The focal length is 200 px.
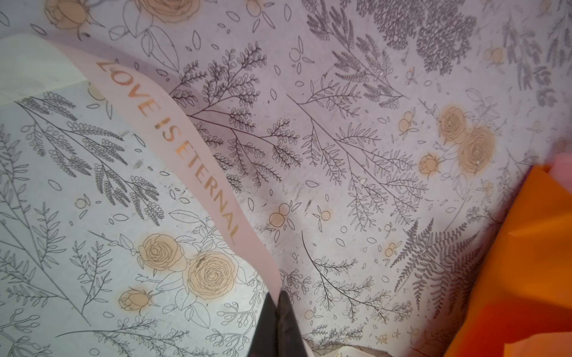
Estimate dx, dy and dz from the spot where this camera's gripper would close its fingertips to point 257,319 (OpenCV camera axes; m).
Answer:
(-0.016, 0.057, 0.079)

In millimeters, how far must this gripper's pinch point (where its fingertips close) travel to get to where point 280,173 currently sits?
85

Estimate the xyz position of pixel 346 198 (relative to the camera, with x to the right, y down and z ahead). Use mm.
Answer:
(59, 9, 170)

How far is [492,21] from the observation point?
169 mm

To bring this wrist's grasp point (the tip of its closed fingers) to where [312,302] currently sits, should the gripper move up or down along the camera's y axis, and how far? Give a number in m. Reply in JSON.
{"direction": "down", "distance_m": 0.048}

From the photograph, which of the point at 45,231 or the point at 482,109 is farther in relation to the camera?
the point at 482,109

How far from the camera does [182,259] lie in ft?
0.490

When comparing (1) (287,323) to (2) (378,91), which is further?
(2) (378,91)

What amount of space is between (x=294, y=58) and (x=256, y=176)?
0.272ft

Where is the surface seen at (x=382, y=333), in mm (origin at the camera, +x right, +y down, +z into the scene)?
(111, 145, 210)

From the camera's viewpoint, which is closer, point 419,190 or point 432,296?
point 419,190

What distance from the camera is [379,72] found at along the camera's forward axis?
0.156 m

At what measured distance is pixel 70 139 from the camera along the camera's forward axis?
121mm

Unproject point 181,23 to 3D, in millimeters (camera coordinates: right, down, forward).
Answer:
(-58, -94, 122)

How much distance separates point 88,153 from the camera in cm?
12.4

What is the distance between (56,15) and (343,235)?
23.0 centimetres

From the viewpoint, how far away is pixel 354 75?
5.99 inches

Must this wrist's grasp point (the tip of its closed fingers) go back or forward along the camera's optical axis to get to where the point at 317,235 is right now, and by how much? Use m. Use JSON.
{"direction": "forward", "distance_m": 0.077}

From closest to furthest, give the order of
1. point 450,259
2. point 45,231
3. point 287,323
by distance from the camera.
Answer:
point 287,323 < point 45,231 < point 450,259

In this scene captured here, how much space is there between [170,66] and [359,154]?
0.148 m

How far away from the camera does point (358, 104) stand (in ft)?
0.516

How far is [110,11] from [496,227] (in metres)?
0.376

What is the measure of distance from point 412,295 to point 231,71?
10.26 inches

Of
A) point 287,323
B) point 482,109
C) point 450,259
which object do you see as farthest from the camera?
point 450,259

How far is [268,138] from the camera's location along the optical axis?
147 mm

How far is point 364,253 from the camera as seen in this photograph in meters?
0.185

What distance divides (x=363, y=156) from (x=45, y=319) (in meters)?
0.259
